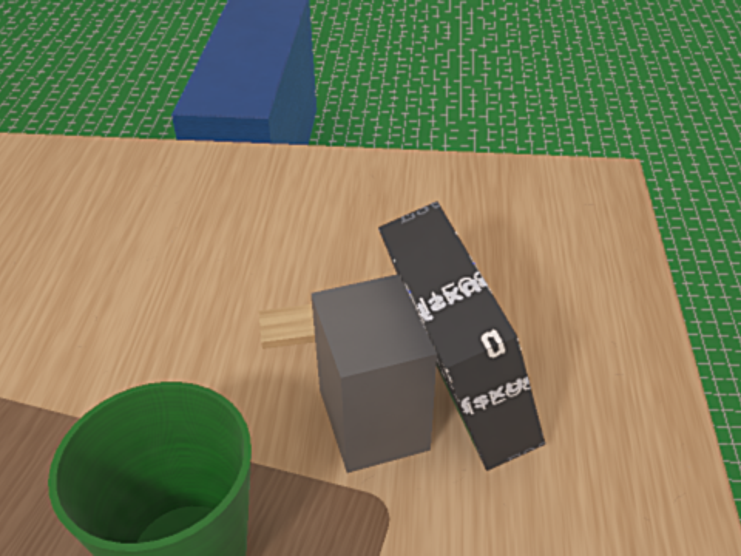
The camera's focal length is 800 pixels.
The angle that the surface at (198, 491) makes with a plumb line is 9 deg.
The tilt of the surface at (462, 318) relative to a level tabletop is 17 deg.
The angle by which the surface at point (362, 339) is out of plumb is 90 deg.
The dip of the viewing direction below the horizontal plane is 43 deg.
